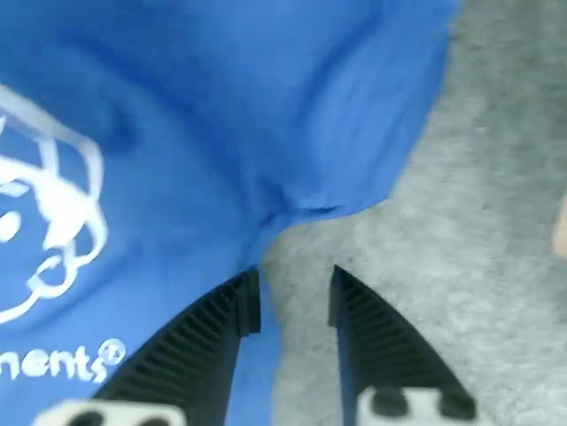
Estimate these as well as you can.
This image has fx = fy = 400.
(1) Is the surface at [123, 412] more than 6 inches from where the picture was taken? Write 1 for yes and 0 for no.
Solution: 0
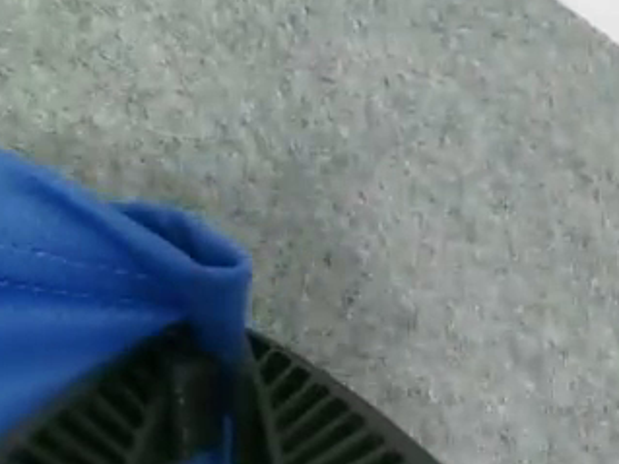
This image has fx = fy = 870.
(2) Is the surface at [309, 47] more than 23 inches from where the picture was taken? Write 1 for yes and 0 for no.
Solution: 0
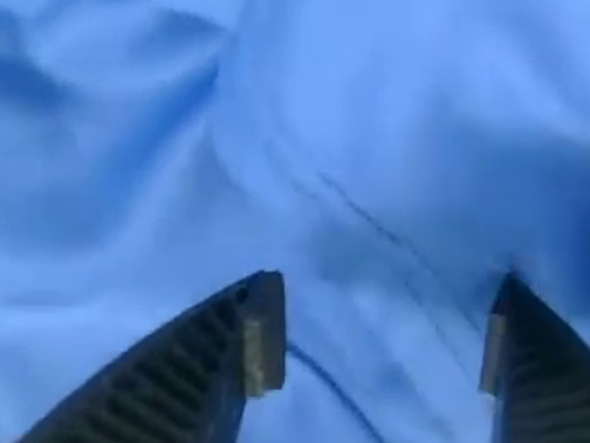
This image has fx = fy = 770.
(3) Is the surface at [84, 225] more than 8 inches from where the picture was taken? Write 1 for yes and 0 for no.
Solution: 0
